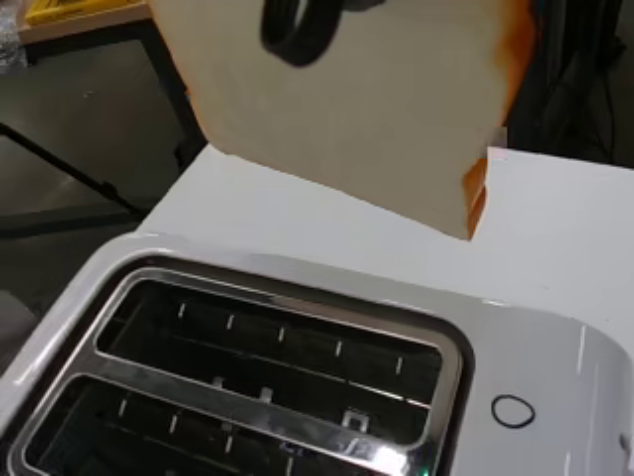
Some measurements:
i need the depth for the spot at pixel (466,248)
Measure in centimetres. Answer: 51.7
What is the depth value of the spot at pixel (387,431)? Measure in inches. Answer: 8.3
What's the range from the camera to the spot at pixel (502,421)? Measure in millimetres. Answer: 190
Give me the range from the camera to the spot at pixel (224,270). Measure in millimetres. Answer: 260
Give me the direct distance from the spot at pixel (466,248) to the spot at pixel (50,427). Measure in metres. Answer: 0.370
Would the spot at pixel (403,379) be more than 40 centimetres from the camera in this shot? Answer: no
